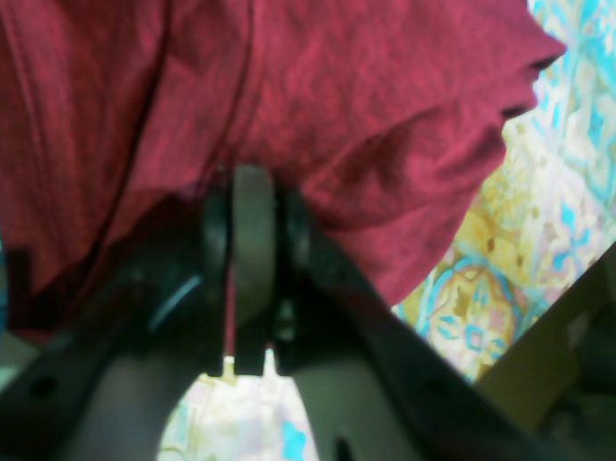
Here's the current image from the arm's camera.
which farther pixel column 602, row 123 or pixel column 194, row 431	pixel column 602, row 123
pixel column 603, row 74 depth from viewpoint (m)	0.39
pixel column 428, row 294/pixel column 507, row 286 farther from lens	pixel column 507, row 286
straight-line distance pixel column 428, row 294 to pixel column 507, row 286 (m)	0.07
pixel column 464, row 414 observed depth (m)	0.06
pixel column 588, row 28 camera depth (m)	0.38
